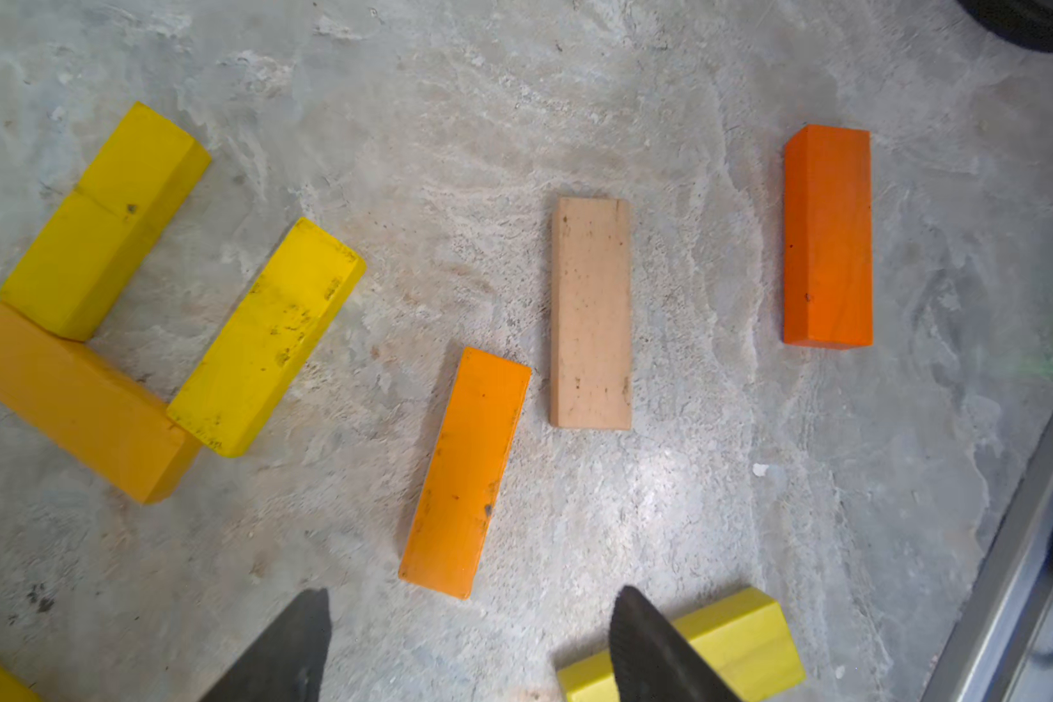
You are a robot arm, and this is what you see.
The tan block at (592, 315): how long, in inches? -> 3.4 in
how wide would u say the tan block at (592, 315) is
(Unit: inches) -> 1.3 in
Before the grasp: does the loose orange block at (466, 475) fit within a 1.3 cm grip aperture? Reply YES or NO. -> NO
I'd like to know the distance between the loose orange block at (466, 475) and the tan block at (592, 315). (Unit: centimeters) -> 7.6 cm
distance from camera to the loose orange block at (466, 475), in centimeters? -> 16.3 cm
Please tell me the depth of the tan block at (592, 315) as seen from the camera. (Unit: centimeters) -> 17.0 cm
